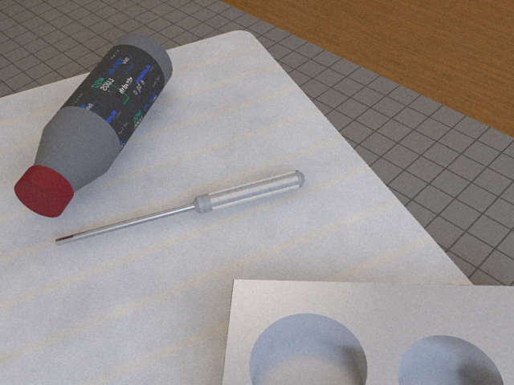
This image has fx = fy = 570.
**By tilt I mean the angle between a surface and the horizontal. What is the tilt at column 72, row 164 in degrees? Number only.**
56

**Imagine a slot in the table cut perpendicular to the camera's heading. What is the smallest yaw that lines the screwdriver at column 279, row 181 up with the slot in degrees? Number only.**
17

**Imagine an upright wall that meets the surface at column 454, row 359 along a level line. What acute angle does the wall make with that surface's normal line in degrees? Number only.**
90

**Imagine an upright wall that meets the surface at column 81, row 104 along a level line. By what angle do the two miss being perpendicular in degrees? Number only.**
3

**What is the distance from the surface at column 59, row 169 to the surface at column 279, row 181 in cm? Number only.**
13

